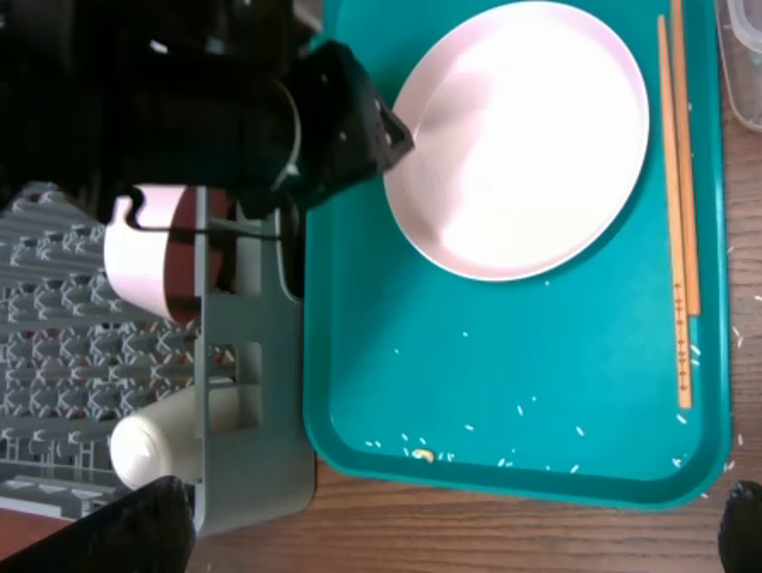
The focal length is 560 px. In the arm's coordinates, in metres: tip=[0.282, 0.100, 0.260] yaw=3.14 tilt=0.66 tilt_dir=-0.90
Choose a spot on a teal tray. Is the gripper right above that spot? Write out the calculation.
Teal tray: pixel (528, 360)
Spot straight below the gripper: (647, 392)
Error right in the image ~ -0.076 m
Error up in the image ~ 0.018 m
Image right, in the arm's axes = (cos(yaw), sin(yaw)) = (cos(3.14), sin(3.14)) = (-1.000, 0.002)
Image up, in the arm's axes = (-sin(yaw), cos(yaw)) = (-0.002, -1.000)
Move = error right * image right + error up * image up = -0.076 * (-1.000, 0.002) + 0.018 * (-0.002, -1.000) = (0.076, -0.018) m
New position = tip + move = (0.282, 0.100) + (0.076, -0.018) = (0.358, 0.082) m
Length of the move = sqrt(0.076**2 + (-0.018)**2) = 0.078 m
Lined up (within 0.02 m)? 0.078 >= 0.02, so no
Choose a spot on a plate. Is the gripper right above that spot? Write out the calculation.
Plate: pixel (520, 105)
Spot straight below the gripper: (647, 392)
Error right in the image ~ -0.078 m
Error up in the image ~ 0.191 m
Image right, in the arm's axes = (cos(yaw), sin(yaw)) = (cos(3.14), sin(3.14)) = (-1.000, 0.002)
Image up, in the arm's axes = (-sin(yaw), cos(yaw)) = (-0.002, -1.000)
Move = error right * image right + error up * image up = -0.078 * (-1.000, 0.002) + 0.191 * (-0.002, -1.000) = (0.078, -0.191) m
New position = tip + move = (0.282, 0.100) + (0.078, -0.191) = (0.360, -0.091) m
Length of the move = sqrt(0.078**2 + (-0.191)**2) = 0.206 m
Lined up (within 0.02 m)? 0.206 >= 0.02, so no
